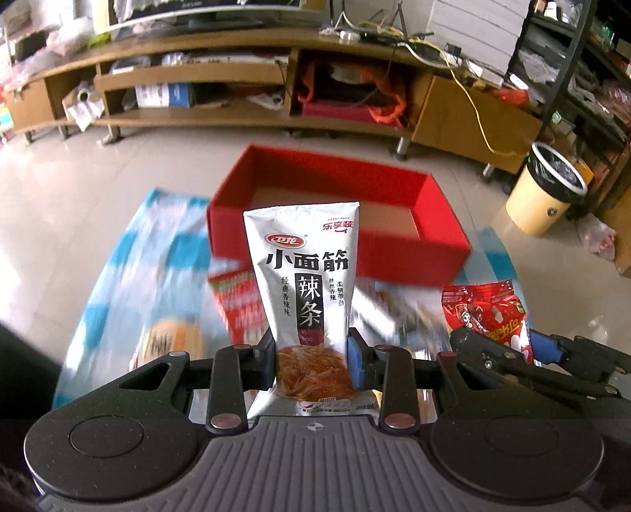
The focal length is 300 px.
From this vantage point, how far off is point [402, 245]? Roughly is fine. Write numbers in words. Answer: two hundred eighty-nine millimetres
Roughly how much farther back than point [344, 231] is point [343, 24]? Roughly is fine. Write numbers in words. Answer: five hundred thirty millimetres
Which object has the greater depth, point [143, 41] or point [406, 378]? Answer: point [143, 41]
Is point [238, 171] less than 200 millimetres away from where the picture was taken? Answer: no
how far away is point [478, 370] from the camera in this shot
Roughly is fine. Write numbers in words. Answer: eighty millimetres
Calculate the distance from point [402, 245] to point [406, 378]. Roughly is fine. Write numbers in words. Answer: two hundred twenty-four millimetres
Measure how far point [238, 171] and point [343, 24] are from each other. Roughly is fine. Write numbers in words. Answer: seven hundred thirty-one millimetres
